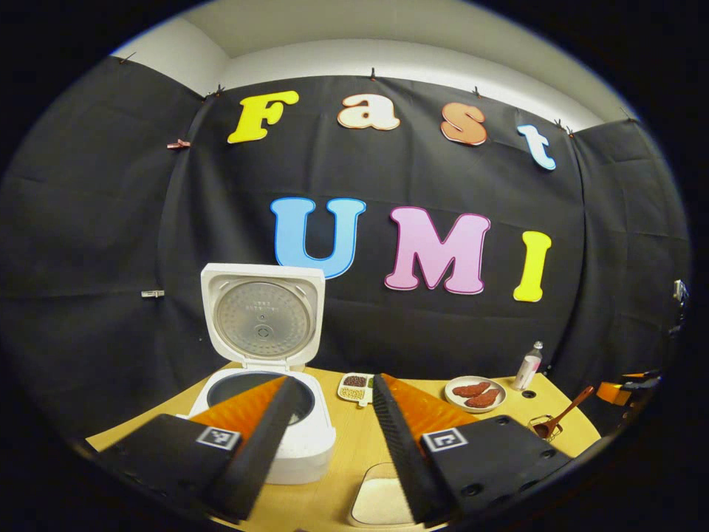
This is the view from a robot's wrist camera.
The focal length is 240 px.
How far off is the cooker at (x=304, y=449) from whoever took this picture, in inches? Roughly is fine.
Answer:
I'd estimate 8 in.
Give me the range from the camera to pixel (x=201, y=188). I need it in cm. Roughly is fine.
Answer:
Roughly 76 cm.
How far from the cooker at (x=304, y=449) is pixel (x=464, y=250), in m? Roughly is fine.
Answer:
0.72 m
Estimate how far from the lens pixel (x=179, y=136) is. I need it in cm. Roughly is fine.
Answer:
It's 69 cm away.
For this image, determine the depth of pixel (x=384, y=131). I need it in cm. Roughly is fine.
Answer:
It's about 76 cm away.
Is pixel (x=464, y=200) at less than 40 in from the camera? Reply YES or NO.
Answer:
YES.
